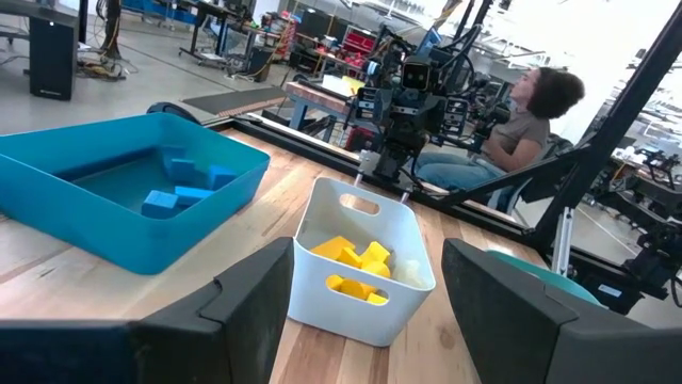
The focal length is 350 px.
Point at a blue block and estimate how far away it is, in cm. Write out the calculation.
Location: (160, 203)
Edge pixels: (144, 202), (174, 209)
Size in pixels = sqrt((174 - 144)^2 + (209 - 202)^2) = 31 px
True size ≈ 3.0 cm
Distance = focal length * true size / size in pixels = 350 * 3.0 / 31 = 33.9 cm
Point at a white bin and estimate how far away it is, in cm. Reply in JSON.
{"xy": [327, 309], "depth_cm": 31.6}
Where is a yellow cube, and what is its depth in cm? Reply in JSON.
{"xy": [335, 245], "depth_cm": 43.8}
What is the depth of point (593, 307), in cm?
6.5
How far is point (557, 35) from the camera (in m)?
3.388
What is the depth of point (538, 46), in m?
3.472
